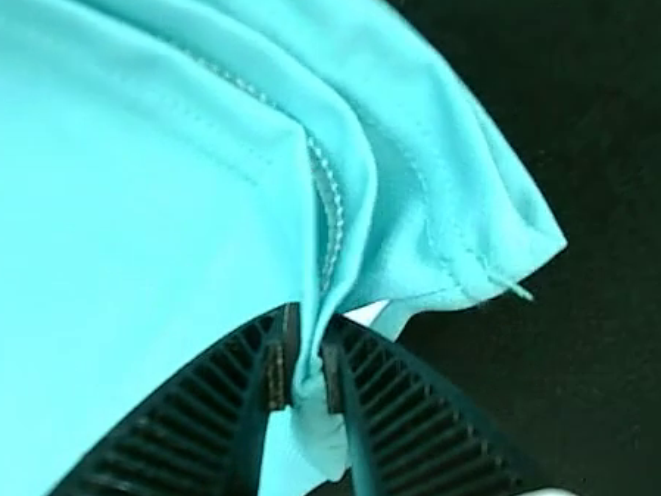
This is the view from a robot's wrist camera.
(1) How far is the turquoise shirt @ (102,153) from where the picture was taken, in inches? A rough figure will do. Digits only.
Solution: 6
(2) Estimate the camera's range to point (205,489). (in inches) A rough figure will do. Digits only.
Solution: 3
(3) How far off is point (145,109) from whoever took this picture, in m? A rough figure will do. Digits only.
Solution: 0.15
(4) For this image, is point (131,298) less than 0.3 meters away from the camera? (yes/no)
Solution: Yes
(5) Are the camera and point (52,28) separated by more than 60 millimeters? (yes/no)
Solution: Yes
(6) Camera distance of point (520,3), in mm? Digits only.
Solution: 151
